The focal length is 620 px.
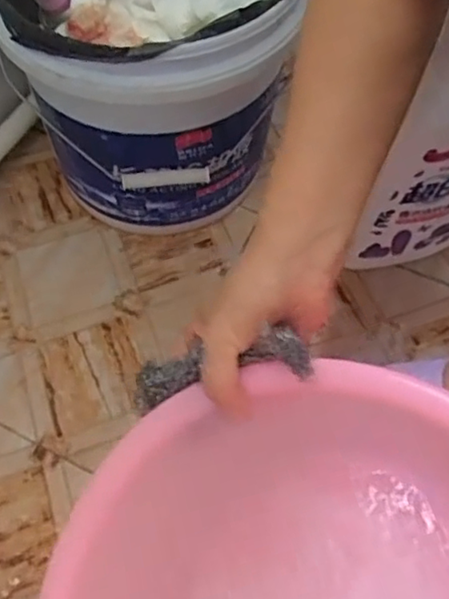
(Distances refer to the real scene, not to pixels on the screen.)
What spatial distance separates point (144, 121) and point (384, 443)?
28.5 centimetres

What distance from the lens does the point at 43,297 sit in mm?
601

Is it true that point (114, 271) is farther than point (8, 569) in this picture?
Yes

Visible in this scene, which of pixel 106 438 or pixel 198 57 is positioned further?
pixel 106 438

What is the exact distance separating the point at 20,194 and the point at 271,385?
396 mm

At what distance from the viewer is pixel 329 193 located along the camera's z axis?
36.7 centimetres

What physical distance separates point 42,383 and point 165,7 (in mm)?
344

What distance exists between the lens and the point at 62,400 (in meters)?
0.559

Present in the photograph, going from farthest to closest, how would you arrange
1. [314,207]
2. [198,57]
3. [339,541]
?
[339,541], [198,57], [314,207]

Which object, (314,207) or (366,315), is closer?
(314,207)

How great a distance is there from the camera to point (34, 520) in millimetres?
514

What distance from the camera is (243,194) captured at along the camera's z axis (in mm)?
640

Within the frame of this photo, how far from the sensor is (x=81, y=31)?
17.55 inches

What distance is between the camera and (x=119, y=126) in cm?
46.9

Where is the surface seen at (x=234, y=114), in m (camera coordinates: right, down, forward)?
(0.008, -0.152, 0.492)

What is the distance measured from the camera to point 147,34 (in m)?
0.456

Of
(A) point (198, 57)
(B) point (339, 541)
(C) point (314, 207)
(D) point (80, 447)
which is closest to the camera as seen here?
(C) point (314, 207)

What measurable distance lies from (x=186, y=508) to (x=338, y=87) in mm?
315

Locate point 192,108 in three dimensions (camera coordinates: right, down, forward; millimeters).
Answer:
(-24, -144, 451)

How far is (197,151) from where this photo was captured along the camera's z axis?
1.692 feet

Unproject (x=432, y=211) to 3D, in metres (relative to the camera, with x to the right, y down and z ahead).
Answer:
(0.179, -0.078, 0.547)

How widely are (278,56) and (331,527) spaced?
33.4cm

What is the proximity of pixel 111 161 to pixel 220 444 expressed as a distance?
0.800 feet
